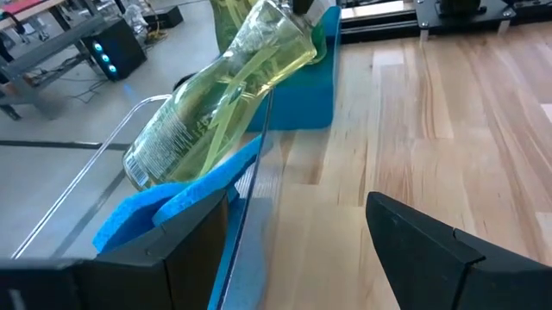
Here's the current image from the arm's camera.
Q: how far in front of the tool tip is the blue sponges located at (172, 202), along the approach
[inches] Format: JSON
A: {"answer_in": 3.4}
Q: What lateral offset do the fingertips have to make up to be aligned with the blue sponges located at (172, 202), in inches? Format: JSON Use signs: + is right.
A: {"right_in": -3.5}
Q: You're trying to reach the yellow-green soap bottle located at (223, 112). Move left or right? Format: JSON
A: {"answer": "left"}
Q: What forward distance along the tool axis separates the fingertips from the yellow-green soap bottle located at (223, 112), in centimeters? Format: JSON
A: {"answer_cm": 14.0}
